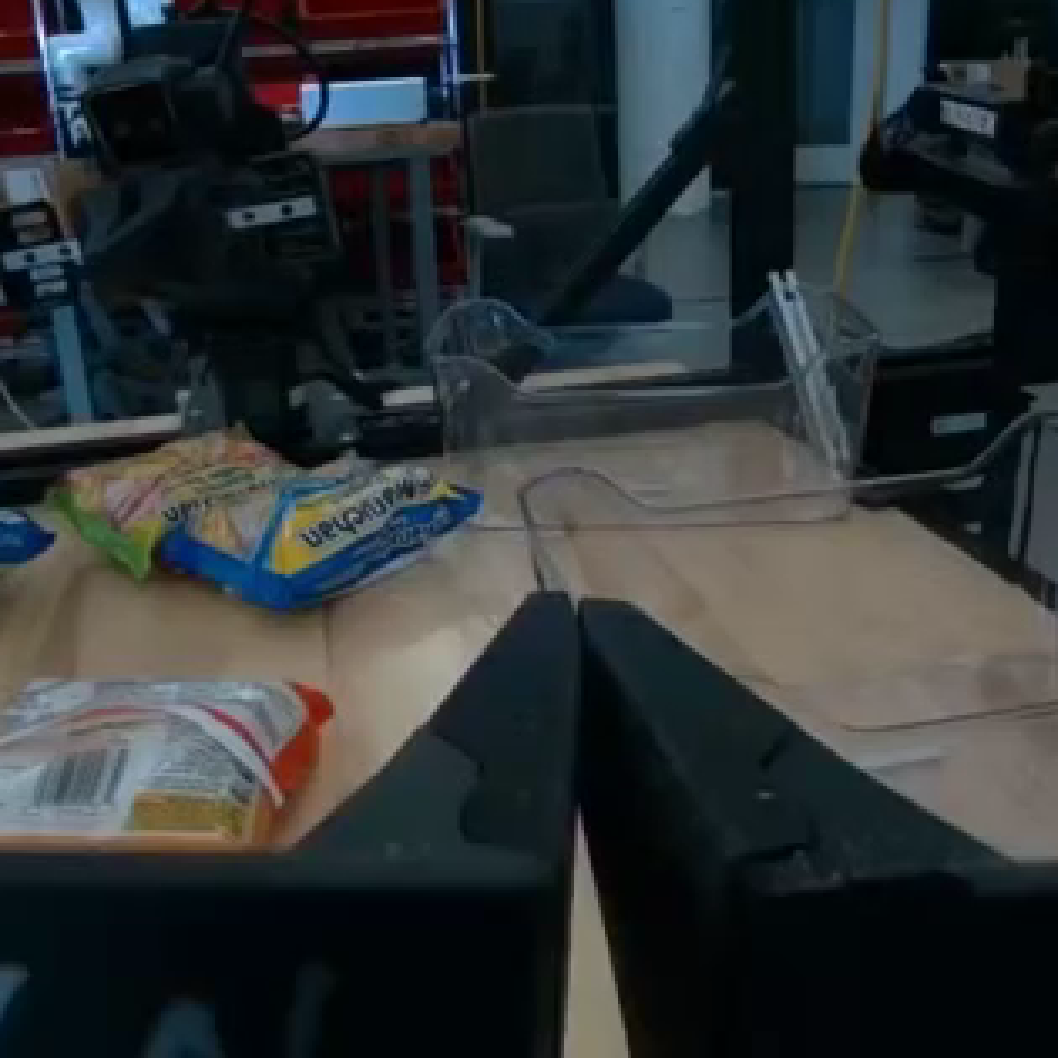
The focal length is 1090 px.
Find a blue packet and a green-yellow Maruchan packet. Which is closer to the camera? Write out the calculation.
Blue packet: at (293, 542), depth: about 54.8 cm
Green-yellow Maruchan packet: at (129, 498), depth: about 62.7 cm
Comparison: 54.8 < 62.7
Closer to the camera: blue packet
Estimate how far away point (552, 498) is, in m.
0.68
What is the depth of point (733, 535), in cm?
61.0
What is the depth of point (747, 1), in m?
0.73
